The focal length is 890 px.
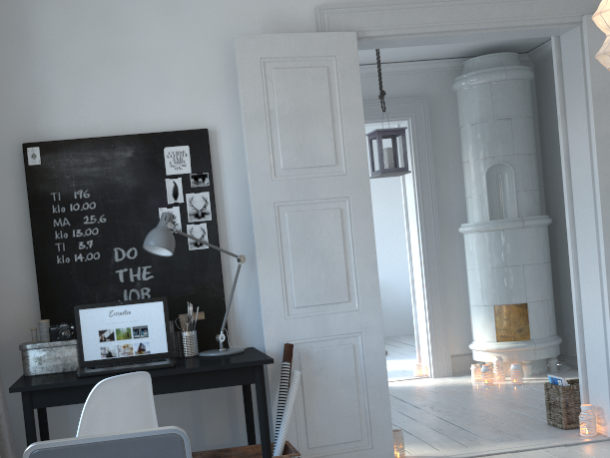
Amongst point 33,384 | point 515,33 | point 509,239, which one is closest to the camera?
point 33,384

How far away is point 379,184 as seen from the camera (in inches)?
479

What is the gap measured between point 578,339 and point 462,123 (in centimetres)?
300

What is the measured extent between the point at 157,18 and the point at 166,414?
2.07 metres

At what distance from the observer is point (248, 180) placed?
4550 mm

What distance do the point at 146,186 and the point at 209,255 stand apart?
484mm

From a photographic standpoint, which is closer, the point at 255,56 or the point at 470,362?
the point at 255,56

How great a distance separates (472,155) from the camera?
25.5 ft

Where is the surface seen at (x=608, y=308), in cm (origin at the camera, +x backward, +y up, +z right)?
(-499, -44, 166)

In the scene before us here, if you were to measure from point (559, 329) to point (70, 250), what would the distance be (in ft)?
17.0

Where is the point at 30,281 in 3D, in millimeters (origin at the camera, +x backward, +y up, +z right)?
(-4458, -269, -1412)

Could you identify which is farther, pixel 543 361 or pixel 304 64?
pixel 543 361

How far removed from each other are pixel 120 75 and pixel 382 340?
1958mm

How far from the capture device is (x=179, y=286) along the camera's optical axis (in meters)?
4.55

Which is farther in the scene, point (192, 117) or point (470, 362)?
point (470, 362)

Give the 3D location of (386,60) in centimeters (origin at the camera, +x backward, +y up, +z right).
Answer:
(-787, 144, 70)

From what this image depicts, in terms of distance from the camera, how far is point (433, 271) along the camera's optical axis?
8.01 meters

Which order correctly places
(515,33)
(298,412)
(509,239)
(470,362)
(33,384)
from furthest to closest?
(470,362)
(509,239)
(515,33)
(298,412)
(33,384)

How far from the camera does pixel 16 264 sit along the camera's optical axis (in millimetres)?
4452

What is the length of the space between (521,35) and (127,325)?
2.77 meters

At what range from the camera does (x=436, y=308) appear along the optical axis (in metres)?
8.00

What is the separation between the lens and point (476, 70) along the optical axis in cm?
773

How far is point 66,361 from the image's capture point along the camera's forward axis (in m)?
4.12
